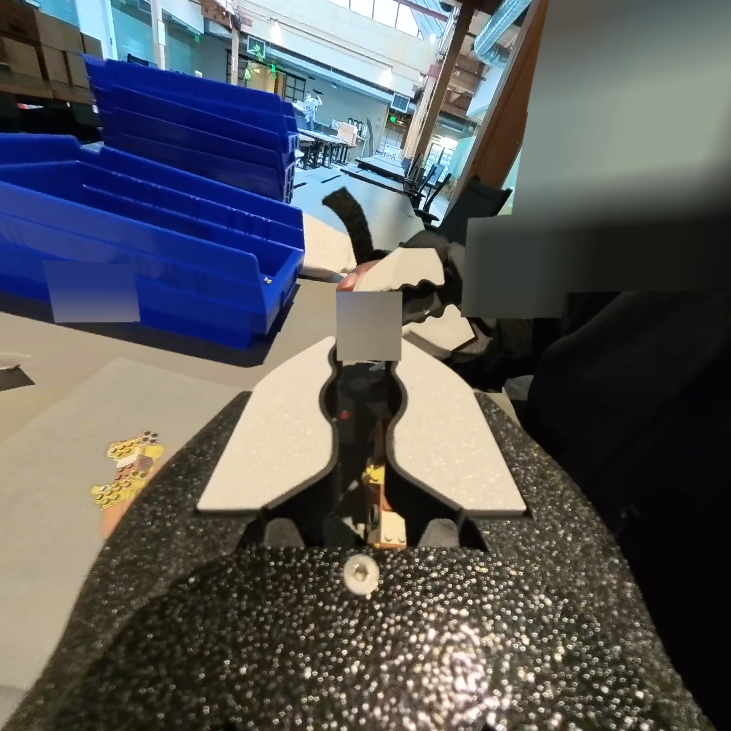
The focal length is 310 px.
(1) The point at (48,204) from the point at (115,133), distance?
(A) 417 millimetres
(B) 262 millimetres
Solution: A
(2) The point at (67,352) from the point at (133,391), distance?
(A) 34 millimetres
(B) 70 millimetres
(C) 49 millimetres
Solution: B
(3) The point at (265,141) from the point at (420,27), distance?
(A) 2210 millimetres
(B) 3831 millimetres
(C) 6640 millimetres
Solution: C
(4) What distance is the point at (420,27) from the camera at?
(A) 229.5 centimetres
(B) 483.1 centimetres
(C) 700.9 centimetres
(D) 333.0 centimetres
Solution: B
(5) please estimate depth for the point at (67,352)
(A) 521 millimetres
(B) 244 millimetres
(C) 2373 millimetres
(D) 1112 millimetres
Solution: B
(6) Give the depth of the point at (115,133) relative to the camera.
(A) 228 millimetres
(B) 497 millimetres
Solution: B
